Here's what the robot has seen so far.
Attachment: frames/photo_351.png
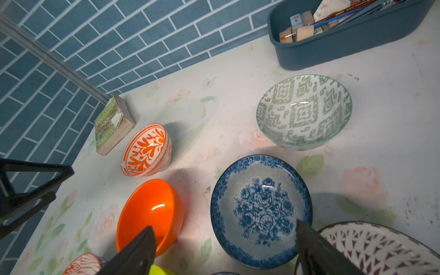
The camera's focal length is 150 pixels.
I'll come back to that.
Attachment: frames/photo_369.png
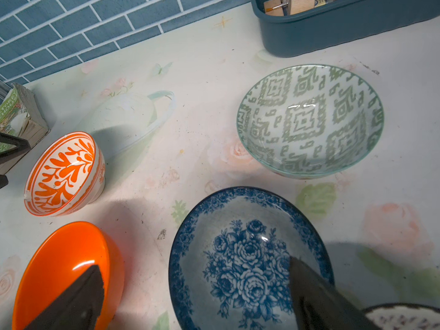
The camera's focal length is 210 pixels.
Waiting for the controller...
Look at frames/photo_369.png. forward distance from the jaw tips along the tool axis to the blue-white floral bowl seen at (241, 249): 7.8 centimeters
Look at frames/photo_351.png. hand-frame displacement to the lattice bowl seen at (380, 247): right: 14.2 centimeters / down: 5.3 centimeters / forward: 2.3 centimeters
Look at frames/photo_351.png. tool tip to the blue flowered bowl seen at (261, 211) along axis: 9.4 centimeters
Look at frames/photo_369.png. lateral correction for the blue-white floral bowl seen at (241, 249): right
